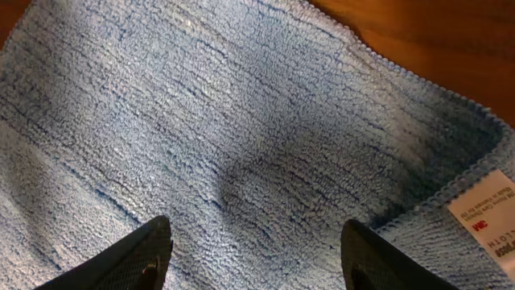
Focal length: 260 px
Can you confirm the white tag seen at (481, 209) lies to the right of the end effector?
Yes.
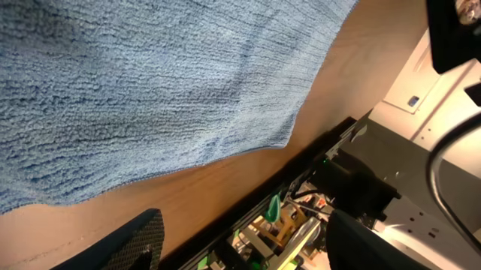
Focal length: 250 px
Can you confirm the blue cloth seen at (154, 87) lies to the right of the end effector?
No.
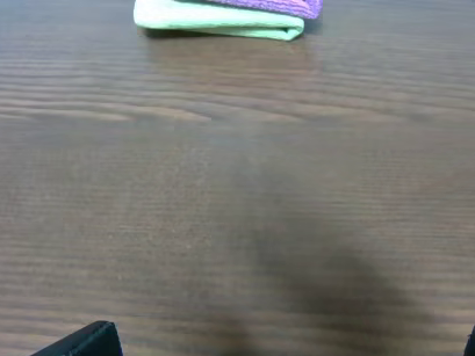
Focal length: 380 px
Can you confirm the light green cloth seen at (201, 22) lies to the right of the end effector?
No.
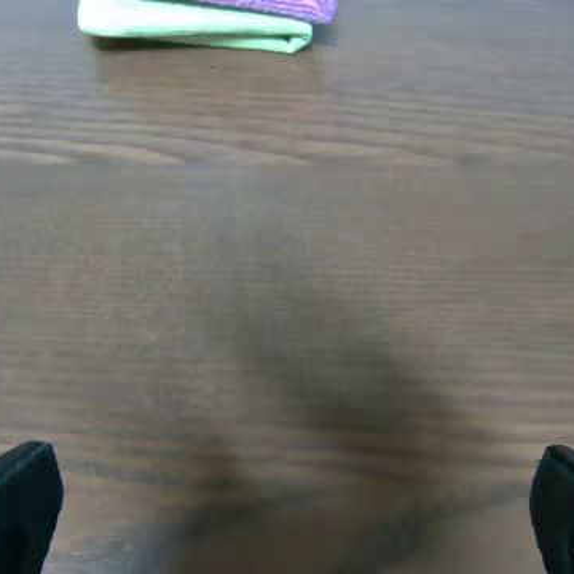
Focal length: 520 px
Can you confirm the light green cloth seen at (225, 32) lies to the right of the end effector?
No.
